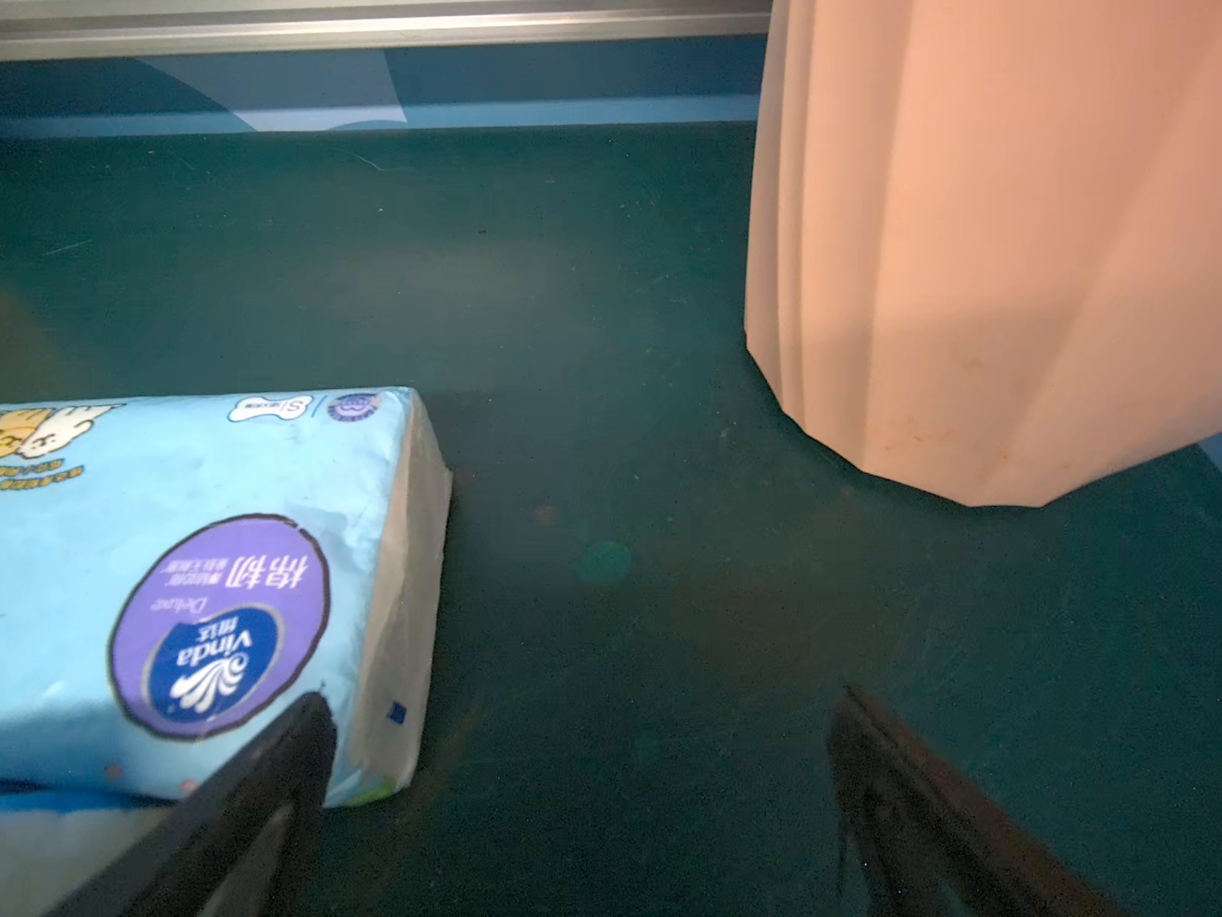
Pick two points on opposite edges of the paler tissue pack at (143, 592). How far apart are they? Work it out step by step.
Real size ≈ 10.7 cm
Edge pixels: (143, 397), (143, 797)
Apparent size = 797 − 397 = 400 px
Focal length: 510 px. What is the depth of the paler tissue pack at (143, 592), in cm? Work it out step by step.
Depth = focal length × real size / apparent size = 510 × 10.7 / 400 = 13.6 cm
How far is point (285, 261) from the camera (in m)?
0.30
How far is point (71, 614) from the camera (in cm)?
12.0
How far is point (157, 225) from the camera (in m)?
0.33
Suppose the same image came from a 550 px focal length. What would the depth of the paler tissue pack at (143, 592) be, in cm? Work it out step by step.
Depth = focal length × real size / apparent size = 550 × 10.7 / 400 = 14.7 cm
